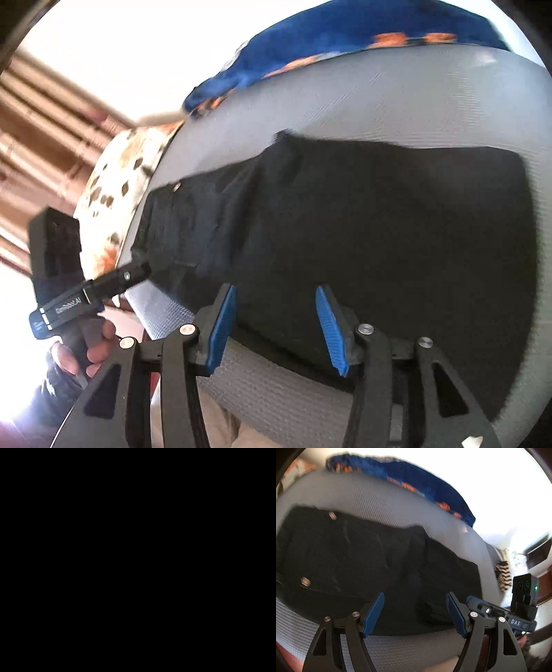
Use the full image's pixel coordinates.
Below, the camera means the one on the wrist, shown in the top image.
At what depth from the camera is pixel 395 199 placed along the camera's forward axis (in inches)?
6.27

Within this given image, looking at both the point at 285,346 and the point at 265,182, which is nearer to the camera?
the point at 285,346

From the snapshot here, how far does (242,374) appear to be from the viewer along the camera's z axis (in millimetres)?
182

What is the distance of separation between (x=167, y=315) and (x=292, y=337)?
0.714 feet

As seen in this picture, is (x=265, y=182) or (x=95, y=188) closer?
(x=265, y=182)

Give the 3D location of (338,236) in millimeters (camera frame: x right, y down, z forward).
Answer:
(54, 2, 179)

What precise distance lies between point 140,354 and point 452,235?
0.204m

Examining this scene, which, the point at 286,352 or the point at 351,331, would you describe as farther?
the point at 286,352

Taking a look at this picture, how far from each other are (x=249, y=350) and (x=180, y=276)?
0.157 meters

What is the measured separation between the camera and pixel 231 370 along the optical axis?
0.624ft

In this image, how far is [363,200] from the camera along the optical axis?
0.176m

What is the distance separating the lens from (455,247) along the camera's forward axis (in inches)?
4.60

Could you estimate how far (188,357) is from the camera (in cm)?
6.3

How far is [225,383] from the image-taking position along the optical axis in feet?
0.616

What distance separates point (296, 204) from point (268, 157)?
7.1 cm

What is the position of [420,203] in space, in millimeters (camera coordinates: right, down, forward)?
(119, -24, 145)

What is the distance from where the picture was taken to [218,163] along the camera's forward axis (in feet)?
1.196
